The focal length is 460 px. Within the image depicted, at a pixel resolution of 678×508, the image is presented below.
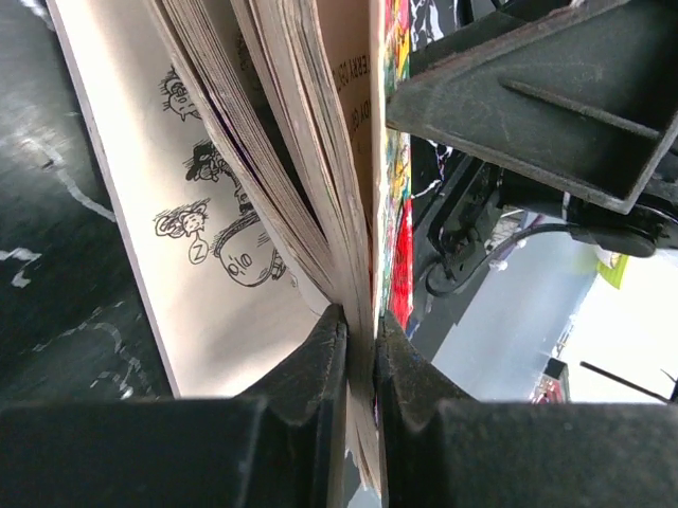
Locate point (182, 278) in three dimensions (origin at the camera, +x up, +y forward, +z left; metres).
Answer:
(-0.010, 0.187, 0.062)

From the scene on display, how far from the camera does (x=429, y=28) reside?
253 mm

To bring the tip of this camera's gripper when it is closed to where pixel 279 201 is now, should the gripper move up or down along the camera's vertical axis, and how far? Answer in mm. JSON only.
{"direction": "up", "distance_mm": 34}

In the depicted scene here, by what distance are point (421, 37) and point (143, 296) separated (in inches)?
7.67

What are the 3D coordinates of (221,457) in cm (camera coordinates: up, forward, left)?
(-1.4, 3.1, 0.8)

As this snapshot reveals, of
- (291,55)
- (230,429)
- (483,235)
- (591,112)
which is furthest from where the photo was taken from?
(483,235)

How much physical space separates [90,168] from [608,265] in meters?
0.72

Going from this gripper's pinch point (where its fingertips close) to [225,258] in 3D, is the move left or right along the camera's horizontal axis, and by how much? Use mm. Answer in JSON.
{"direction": "left", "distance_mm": 56}

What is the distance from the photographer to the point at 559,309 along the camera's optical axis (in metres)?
0.66

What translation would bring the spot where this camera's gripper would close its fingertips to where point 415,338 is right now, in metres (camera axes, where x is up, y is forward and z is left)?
(-0.045, 0.197, -0.051)

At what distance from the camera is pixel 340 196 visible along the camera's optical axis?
0.393 ft

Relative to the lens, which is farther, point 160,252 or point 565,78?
point 160,252

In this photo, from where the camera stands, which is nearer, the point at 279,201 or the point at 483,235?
the point at 279,201

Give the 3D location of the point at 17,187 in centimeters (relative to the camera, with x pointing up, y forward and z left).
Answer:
(1.9, 13.9, 9.4)

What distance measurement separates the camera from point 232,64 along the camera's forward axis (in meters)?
0.14

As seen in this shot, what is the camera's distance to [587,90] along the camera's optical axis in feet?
0.44

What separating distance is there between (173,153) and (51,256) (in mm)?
52

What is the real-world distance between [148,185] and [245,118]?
51mm

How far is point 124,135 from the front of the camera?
15.6 cm

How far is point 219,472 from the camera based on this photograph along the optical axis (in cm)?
3.1

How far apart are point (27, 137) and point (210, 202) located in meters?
0.06

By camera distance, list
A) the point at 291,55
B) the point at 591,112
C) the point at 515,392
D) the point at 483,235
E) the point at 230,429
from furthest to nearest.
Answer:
the point at 515,392 → the point at 483,235 → the point at 591,112 → the point at 291,55 → the point at 230,429

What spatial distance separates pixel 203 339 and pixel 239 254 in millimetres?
40

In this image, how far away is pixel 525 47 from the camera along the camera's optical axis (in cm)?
13.2

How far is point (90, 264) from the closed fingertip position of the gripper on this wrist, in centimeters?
9.4

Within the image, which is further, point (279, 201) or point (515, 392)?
point (515, 392)

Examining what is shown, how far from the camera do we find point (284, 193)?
13.5 centimetres
